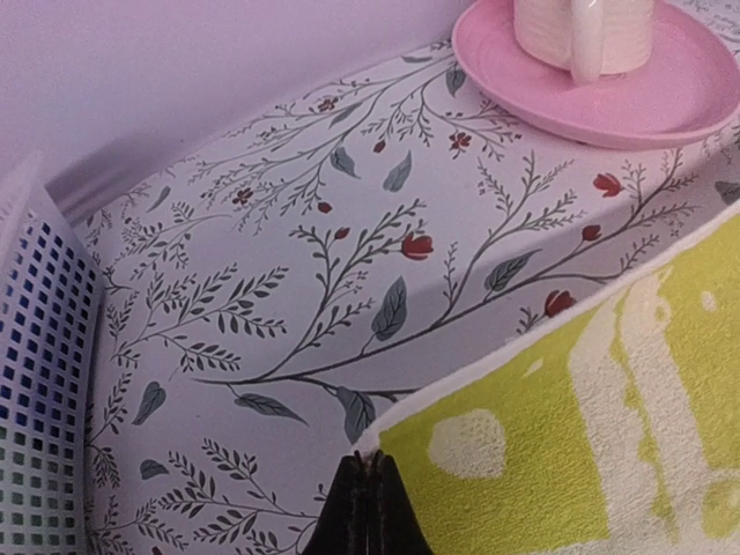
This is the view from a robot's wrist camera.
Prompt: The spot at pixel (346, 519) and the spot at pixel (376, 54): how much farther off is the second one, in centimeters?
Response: 22.3 centimetres.

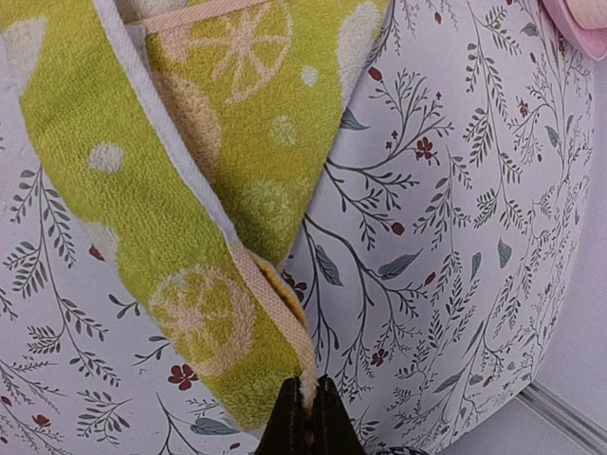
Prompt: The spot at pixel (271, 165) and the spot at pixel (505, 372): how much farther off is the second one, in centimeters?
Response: 18.3 centimetres.

